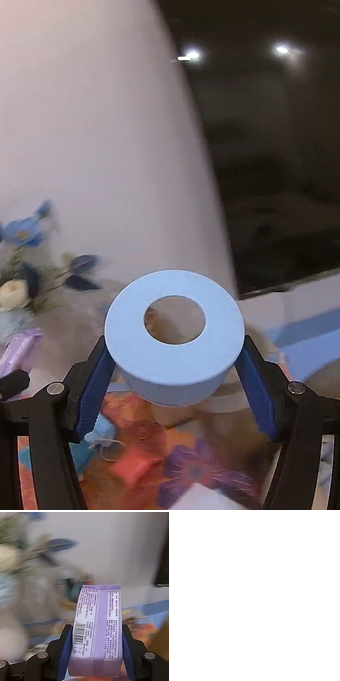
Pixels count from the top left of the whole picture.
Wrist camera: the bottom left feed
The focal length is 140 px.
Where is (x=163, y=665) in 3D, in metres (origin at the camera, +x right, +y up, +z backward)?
(0.041, -0.038, -0.061)

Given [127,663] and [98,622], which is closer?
[127,663]

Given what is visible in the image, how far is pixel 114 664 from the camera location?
0.288ft

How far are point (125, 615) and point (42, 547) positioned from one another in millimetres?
316

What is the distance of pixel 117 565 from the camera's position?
0.364 metres

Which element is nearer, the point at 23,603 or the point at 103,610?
the point at 103,610

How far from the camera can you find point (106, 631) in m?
0.098

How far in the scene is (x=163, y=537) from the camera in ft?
1.117

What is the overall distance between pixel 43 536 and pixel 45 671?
0.868ft

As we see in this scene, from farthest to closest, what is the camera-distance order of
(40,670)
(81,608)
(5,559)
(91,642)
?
(5,559)
(81,608)
(91,642)
(40,670)

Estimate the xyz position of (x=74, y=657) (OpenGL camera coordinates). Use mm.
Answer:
(-7, -41, -88)

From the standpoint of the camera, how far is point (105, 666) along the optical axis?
0.288ft

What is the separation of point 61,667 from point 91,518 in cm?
28.7

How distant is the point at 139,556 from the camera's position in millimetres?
364

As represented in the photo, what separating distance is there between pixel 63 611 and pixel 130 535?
0.805ft

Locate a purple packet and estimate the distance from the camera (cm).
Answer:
[98, 629], 9.9 cm

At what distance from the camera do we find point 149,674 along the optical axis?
0.203ft

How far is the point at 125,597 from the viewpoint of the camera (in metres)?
0.444
